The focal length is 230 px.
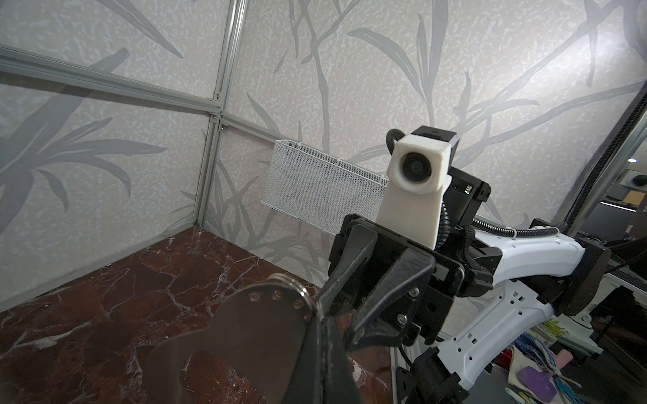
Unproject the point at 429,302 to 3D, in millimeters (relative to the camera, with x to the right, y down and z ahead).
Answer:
(85, 75, 180)

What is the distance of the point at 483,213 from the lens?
0.64m

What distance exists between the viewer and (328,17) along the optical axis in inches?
24.57

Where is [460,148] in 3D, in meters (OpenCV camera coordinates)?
(0.377, -0.133, 0.619)

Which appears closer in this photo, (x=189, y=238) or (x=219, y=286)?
(x=219, y=286)

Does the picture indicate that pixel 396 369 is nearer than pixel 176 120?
Yes

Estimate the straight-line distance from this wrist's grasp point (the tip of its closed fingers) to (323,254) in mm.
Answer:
690

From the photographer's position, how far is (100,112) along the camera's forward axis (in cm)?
45.6

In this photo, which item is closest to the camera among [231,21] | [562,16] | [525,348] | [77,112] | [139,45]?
[77,112]

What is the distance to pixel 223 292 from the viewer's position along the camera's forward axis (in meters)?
0.58

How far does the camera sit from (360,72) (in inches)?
24.99

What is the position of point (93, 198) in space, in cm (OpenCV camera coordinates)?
(-50.4, -0.6, 49.9)

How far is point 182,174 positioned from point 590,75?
1.09m

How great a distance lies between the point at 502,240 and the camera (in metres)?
0.32

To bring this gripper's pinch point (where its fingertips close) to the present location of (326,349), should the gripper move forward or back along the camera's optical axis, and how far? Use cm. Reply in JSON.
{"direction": "back", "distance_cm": 2.0}

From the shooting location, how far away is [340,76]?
0.65 metres

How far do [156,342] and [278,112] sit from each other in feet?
1.99

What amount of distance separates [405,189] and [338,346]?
0.13 metres

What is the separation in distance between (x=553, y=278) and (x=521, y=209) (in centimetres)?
32.4

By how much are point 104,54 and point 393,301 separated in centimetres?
62.1

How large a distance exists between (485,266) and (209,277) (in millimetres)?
610

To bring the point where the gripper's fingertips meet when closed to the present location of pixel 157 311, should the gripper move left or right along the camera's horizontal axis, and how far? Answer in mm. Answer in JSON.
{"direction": "left", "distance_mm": 345}

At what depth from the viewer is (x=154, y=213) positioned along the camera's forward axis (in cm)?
66.6

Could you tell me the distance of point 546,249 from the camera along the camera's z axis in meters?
0.32

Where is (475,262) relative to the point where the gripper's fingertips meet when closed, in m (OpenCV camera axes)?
(0.177, 0.015, 0.167)

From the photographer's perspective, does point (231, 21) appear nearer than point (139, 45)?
No

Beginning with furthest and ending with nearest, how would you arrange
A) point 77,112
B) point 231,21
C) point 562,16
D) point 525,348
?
point 525,348, point 231,21, point 562,16, point 77,112
